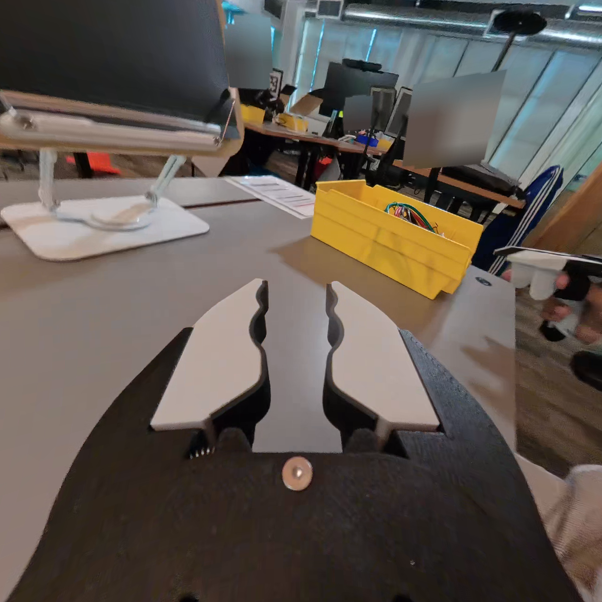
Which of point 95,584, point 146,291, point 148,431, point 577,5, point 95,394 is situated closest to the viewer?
point 95,584

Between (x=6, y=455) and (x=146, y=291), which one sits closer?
(x=6, y=455)

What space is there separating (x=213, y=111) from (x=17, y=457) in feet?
1.326

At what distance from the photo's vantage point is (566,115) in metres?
4.576

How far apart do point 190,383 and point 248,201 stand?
0.599m

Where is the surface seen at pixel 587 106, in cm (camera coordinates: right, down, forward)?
(493.4, -333.7, 432.4)

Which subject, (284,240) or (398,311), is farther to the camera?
(284,240)

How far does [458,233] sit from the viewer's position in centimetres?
53.1

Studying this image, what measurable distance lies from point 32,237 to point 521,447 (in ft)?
5.496

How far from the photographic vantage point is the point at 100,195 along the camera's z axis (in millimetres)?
449

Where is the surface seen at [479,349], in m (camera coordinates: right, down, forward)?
(0.247, 0.067, 0.350)

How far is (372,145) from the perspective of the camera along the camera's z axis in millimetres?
3950

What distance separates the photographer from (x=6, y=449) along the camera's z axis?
0.506 feet

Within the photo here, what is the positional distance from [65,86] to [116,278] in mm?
178

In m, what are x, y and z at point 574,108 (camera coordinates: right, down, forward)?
(4.877, -3.424, 4.482)

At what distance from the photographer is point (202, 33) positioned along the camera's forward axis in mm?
320

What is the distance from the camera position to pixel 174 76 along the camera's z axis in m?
0.300

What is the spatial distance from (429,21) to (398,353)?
7291mm

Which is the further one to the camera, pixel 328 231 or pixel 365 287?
pixel 328 231

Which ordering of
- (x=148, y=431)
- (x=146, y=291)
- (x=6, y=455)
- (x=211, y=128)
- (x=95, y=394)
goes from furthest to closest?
(x=211, y=128)
(x=146, y=291)
(x=95, y=394)
(x=6, y=455)
(x=148, y=431)

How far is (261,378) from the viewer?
2.91 inches

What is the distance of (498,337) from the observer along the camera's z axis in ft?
1.263

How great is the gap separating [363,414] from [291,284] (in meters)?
0.309
